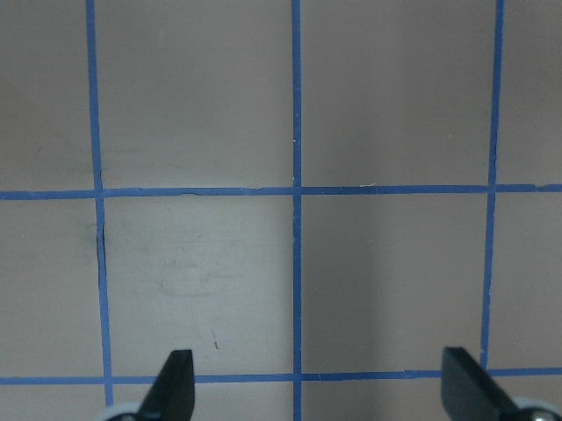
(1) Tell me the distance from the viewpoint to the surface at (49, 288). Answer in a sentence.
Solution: Seen from the camera, the surface at (49, 288) lies at a depth of 504 mm.
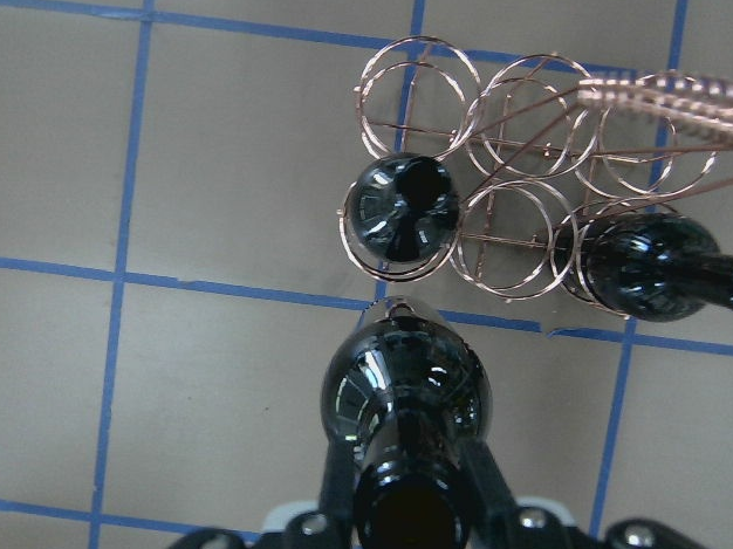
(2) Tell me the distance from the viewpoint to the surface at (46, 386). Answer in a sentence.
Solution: Seen from the camera, the surface at (46, 386) lies at a depth of 520 mm.
